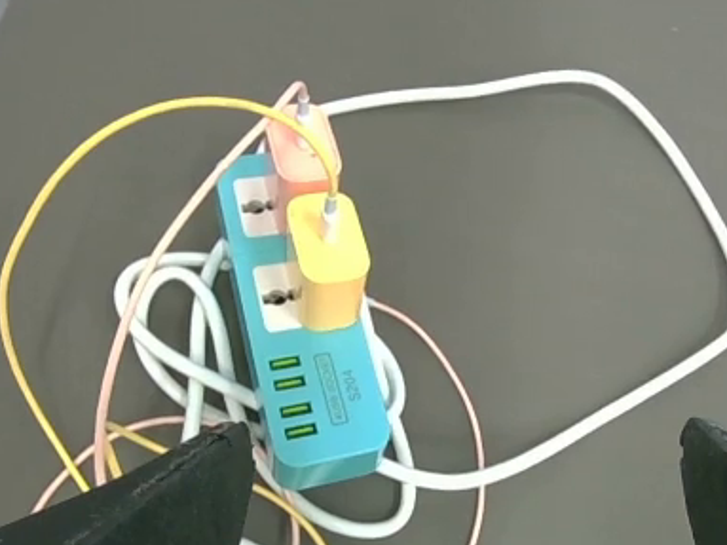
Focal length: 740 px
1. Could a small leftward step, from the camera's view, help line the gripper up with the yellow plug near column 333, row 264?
Yes.
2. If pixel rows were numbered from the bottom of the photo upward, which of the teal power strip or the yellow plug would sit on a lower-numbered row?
The teal power strip.
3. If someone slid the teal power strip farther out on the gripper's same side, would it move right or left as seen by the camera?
Left.
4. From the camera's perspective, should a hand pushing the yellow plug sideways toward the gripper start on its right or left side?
Left.
